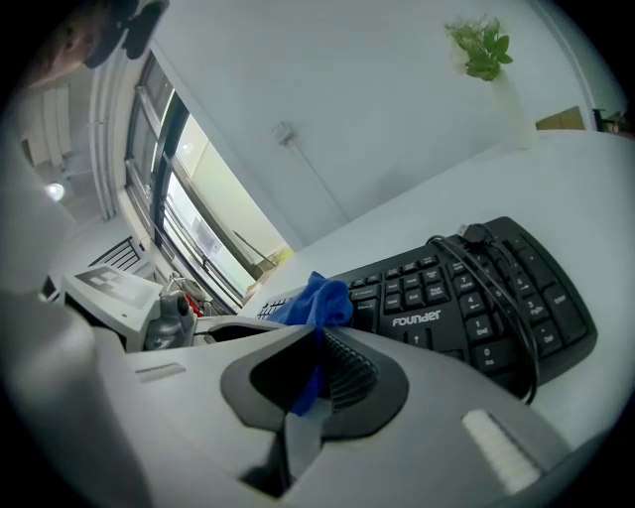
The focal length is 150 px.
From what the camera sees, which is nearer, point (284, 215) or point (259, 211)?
point (284, 215)

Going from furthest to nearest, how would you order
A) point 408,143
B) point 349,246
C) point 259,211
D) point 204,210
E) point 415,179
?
point 204,210 > point 259,211 > point 415,179 > point 408,143 > point 349,246

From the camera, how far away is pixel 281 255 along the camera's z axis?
4.727 feet

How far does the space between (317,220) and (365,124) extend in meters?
0.476

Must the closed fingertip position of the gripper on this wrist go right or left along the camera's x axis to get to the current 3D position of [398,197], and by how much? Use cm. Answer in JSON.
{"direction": "right", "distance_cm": 26.8}

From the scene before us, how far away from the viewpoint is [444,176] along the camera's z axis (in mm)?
334

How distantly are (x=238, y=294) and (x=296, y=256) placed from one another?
189.2 cm

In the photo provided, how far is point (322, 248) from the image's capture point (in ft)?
1.736

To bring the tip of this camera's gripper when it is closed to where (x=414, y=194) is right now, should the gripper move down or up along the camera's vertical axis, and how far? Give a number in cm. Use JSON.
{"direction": "up", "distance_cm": 21.6}

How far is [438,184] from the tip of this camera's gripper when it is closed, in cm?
46.1

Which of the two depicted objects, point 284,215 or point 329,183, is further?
point 284,215

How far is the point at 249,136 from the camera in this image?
1.983 feet

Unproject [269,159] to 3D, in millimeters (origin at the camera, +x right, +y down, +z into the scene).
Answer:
(-244, -451, 648)

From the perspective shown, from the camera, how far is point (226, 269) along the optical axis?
1.846 metres

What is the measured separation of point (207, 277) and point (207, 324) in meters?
2.772

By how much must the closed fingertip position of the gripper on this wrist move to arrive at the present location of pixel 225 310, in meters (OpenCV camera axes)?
(-1.817, 1.094, 2.441)

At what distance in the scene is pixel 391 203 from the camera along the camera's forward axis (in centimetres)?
44.5

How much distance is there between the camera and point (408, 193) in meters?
0.418

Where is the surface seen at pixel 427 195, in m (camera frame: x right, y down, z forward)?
(0.272, -0.140, 0.318)

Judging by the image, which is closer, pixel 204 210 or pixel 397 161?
pixel 397 161

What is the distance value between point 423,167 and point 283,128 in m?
0.608

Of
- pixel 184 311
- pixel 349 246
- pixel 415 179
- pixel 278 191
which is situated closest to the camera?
pixel 184 311

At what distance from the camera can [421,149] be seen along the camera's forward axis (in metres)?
0.444

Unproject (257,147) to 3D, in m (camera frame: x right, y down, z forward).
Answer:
(-0.306, -0.518, 0.628)

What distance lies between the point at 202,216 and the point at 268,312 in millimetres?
1683

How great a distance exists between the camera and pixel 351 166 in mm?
570

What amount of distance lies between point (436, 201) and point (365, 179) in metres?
0.375
